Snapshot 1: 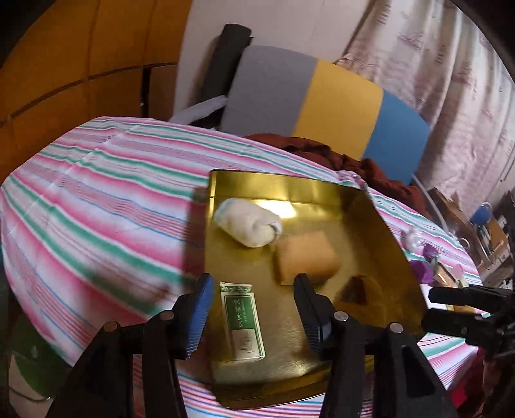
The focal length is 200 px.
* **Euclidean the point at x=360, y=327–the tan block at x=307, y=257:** 153 mm.
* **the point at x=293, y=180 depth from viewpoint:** 303 mm.
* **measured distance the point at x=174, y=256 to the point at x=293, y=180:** 208 mm.
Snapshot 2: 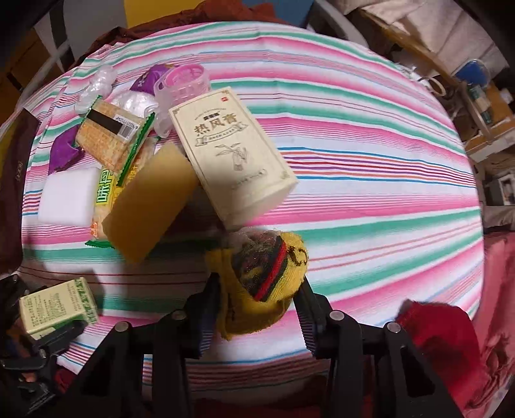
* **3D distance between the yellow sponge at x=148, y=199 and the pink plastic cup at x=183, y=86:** 90 mm.
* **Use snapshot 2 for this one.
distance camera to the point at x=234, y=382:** 128 mm.
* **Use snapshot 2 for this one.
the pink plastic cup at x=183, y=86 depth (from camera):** 112 mm.
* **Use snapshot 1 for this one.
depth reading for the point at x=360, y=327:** 64 mm.
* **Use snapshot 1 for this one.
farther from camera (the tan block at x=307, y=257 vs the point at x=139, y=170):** The point at x=139, y=170.
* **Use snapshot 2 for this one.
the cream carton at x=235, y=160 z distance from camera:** 113 mm.
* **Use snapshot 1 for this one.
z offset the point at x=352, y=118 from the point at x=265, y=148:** 319 mm.
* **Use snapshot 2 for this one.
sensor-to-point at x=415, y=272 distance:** 163 mm.
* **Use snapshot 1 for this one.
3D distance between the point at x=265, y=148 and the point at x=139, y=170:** 298 mm.
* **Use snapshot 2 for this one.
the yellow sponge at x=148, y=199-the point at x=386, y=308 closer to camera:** The yellow sponge at x=148, y=199.
